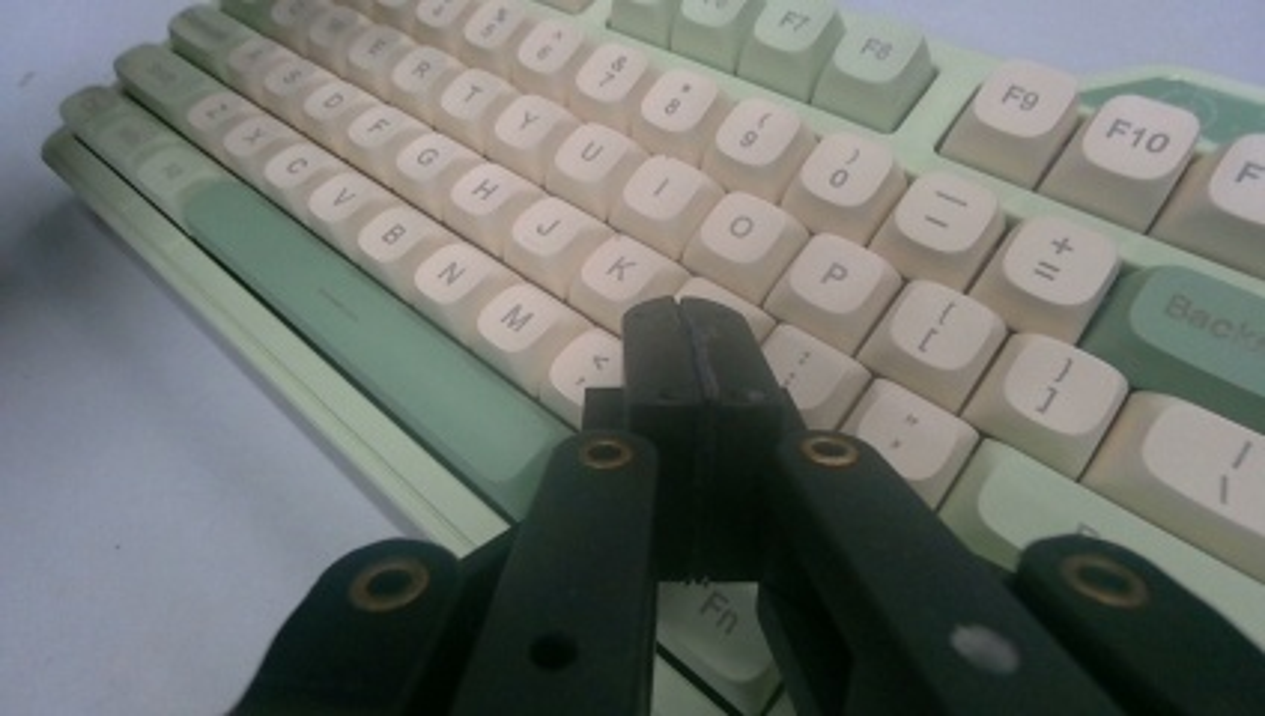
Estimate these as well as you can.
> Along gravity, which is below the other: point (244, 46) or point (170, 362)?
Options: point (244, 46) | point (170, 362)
point (170, 362)
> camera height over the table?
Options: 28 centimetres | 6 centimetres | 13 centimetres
13 centimetres
